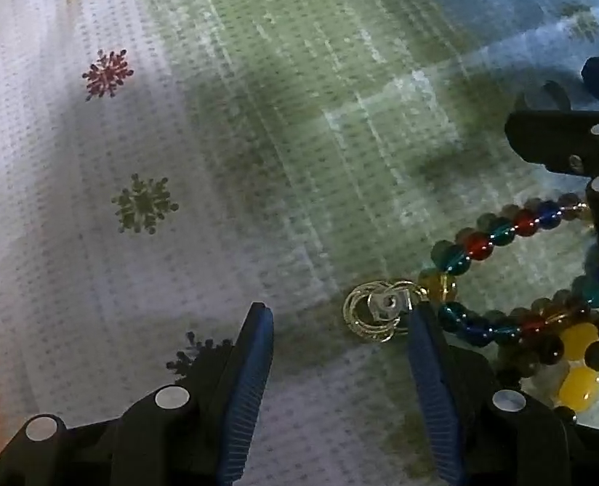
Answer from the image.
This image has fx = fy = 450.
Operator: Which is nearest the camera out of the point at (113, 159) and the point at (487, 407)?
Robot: The point at (487, 407).
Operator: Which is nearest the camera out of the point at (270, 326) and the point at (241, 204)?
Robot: The point at (270, 326).
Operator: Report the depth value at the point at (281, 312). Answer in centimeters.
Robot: 13 cm.
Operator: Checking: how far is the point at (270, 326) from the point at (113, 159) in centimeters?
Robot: 8 cm.
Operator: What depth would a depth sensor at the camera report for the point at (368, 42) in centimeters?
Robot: 15 cm.
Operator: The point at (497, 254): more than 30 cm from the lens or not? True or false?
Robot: False.
